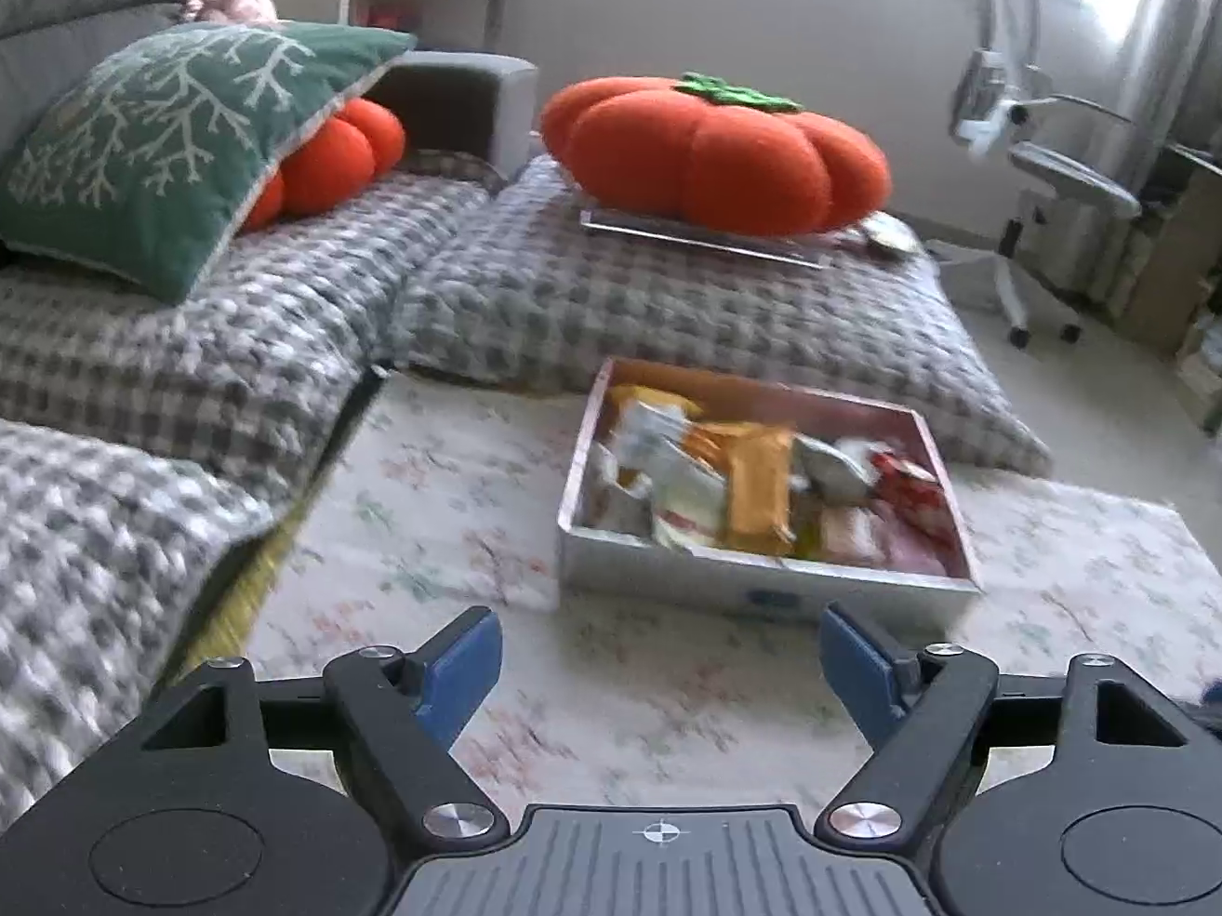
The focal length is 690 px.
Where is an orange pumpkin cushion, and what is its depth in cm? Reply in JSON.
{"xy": [716, 154], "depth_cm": 58.0}
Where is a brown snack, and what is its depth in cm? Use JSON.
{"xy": [757, 524], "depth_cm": 39.6}
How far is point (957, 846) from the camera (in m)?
0.053
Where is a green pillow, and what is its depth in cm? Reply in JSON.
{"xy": [142, 171], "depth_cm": 42.4}
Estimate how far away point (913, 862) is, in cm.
5.5
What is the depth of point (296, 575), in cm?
36.2
